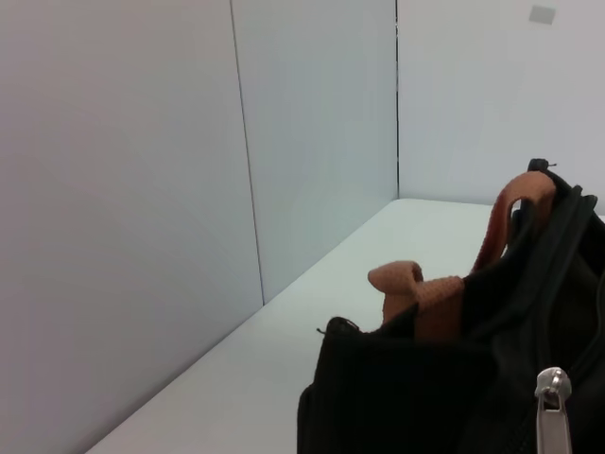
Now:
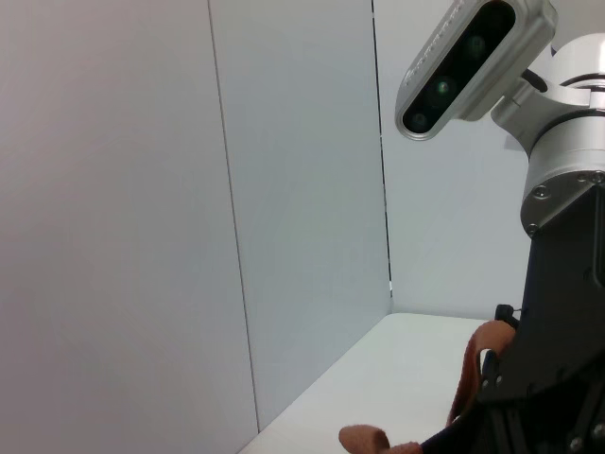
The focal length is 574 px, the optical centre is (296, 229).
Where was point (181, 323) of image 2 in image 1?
[185, 189]
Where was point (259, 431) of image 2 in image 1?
[264, 304]
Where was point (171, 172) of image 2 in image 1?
[172, 20]
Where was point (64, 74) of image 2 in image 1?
out of view
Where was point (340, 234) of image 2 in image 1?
[350, 111]
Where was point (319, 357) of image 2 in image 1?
[324, 236]
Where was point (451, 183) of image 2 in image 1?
[469, 61]
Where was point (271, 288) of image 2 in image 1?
[278, 161]
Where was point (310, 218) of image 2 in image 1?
[319, 91]
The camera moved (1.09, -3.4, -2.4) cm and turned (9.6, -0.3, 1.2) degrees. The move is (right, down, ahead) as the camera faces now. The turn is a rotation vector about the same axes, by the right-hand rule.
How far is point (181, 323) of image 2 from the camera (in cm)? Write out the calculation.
Match in image 1: (185, 189)
Lens distortion: small
Without the rotation = (185, 189) rotated by (-9.6, 0.3, -1.2) degrees = (188, 288)
Parallax in y = 288 - 323 = -35 px
Pixels from centre = 288 - 229 = 59 px
Depth = (focal length · move down - pixels from centre · move ahead) / parallax = (574 · (-3.4) - 59 · (-2.4)) / (-35) = (-1951.6 - (-141.6)) / (-35) = -1810 / (-35) = 51.7 cm
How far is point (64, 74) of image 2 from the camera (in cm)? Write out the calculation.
Match in image 1: out of view, so can't triangulate
Estimated depth ≈ 41.0 cm
